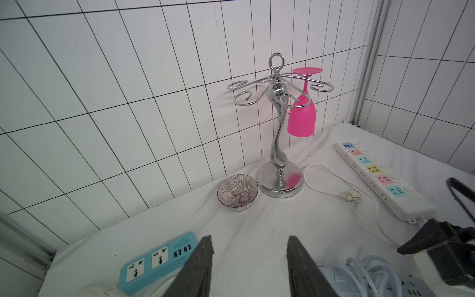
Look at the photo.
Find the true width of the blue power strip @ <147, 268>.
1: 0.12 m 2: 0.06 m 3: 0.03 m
2
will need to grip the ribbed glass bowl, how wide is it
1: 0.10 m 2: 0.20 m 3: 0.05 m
1
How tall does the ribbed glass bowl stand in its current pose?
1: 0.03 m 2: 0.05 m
2
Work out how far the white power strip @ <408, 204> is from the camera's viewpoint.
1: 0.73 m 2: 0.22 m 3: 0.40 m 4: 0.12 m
3
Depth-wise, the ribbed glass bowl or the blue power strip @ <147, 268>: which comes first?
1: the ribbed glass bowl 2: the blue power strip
2
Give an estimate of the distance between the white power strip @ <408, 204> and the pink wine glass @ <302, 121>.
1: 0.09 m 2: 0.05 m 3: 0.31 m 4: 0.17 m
3
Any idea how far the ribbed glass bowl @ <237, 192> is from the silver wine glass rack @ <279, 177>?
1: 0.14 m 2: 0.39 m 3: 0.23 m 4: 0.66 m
1
